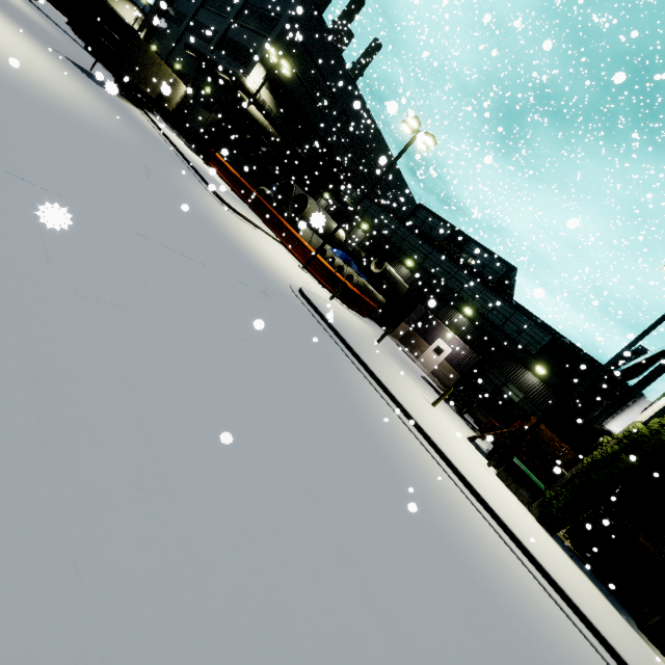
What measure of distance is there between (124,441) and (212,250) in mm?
7935

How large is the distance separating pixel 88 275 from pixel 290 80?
32541 millimetres

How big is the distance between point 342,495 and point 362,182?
141ft

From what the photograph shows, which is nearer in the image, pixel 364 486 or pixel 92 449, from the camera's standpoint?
pixel 92 449

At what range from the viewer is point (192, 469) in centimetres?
338

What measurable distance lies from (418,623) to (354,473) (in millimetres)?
2135

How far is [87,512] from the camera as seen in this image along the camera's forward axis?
95.9 inches

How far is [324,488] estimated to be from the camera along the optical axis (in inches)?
187

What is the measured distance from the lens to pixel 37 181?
5.73 metres

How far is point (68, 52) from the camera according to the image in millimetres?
21594

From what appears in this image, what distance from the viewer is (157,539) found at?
264 cm

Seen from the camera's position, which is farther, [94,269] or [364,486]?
[364,486]

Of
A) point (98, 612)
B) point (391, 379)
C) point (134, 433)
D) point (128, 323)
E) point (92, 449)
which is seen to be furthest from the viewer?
point (391, 379)

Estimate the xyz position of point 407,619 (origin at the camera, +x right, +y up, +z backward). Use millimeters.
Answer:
(888, -3387, -3920)

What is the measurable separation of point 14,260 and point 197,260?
4669 mm

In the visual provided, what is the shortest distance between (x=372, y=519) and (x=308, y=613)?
215cm

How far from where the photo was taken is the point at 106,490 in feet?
8.68

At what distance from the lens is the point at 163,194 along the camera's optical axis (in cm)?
1106

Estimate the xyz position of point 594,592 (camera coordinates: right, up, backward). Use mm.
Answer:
(7835, -7773, -9930)

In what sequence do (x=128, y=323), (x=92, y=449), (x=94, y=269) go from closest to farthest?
(x=92, y=449) < (x=128, y=323) < (x=94, y=269)

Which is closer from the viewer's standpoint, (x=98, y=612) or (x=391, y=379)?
(x=98, y=612)

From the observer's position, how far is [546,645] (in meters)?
5.84

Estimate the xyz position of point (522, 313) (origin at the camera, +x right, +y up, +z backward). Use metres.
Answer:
(12.69, 1.29, -22.25)
